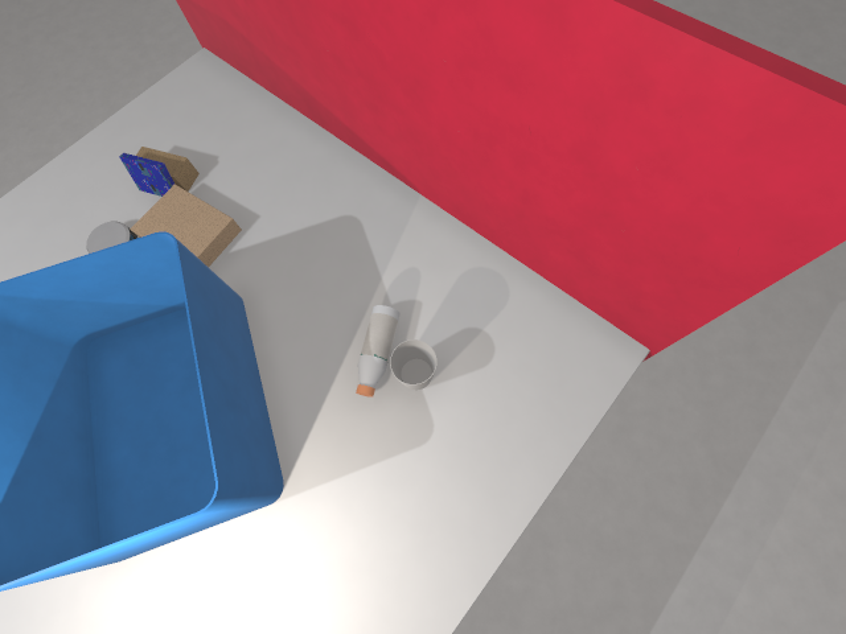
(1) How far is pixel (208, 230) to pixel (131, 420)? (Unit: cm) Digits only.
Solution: 36.7
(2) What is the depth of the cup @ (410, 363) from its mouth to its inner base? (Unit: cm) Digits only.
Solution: 8.1
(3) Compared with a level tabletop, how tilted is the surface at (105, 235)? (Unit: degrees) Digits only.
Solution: 0
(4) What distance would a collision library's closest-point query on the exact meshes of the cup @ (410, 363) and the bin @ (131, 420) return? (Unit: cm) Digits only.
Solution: 22.5
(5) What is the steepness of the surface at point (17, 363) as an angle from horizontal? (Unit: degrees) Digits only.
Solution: 90
